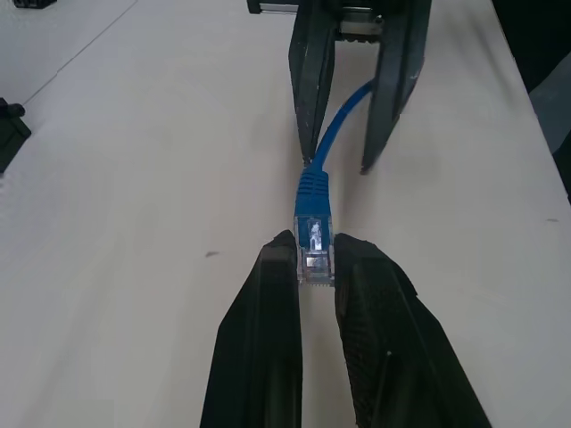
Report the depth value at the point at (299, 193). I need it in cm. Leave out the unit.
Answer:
10.5
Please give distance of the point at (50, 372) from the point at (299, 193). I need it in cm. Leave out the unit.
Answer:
13.6
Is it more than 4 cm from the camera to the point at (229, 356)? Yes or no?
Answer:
yes
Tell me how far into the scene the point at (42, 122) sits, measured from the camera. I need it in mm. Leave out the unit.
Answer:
281
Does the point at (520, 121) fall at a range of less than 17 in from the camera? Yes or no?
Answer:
yes
